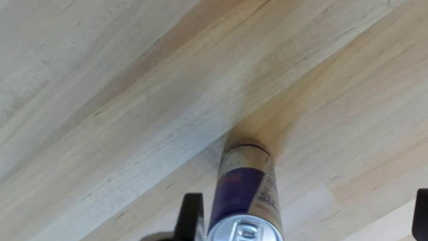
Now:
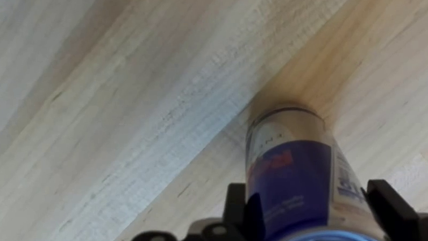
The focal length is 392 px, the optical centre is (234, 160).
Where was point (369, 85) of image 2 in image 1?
[296, 138]
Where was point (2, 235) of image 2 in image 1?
[40, 197]
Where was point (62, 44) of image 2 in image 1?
[108, 82]
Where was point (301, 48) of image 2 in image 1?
[257, 109]
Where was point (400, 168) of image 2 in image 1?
[312, 191]
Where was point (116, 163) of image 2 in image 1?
[129, 161]
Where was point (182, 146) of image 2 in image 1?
[174, 156]
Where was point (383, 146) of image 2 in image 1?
[302, 176]
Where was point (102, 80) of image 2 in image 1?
[130, 108]
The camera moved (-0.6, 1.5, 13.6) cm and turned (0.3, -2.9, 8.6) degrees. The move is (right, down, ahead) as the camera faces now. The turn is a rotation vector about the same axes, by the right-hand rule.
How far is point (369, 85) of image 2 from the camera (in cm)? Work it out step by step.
In image 1: (296, 138)
Lens distortion: small
Without the rotation = (296, 138) rotated by (-0.3, 2.9, -8.6) degrees = (313, 129)
Shift in x = 313 − 369 = -56 px
Pixels from centre = 313 − 234 = 79 px
Depth = (focal length × move right − pixels from centre × move ahead) / shift = (392 × (-0.6) − 79 × 13.6) / (-56) = (-235.2 − 1074.4) / (-56) = -1309.6 / (-56) = 23.4 cm
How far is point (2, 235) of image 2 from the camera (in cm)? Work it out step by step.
In image 1: (40, 197)
Lens distortion: small
Without the rotation = (40, 197) rotated by (-0.3, 2.9, -8.6) degrees = (72, 225)
Shift in x = 72 − 2 = 70 px
Pixels from centre = 72 − 234 = -162 px
Depth = (focal length × move right − pixels from centre × move ahead) / shift = (392 × (-0.6) − (-162) × 13.6) / 70 = (-235.2 − (-2203.2)) / 70 = 1968 / 70 = 28.1 cm
